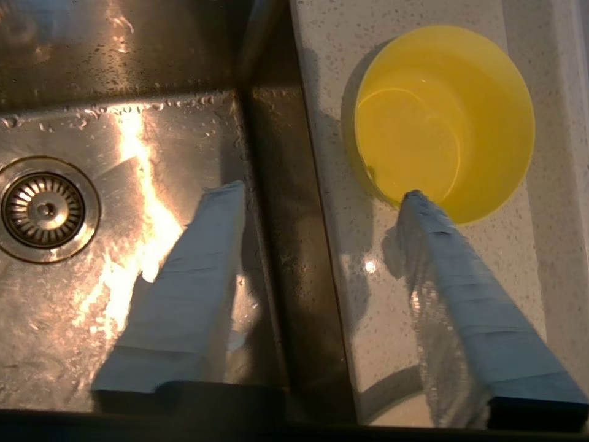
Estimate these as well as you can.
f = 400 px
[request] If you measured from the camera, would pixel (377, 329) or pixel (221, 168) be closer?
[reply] Pixel (377, 329)
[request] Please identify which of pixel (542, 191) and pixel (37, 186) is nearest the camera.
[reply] Pixel (542, 191)
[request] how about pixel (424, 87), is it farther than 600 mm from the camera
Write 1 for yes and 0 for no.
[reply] 0
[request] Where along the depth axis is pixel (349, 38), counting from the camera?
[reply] 283 mm
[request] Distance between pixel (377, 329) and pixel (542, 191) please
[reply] 167 mm
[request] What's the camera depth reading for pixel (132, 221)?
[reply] 466 mm
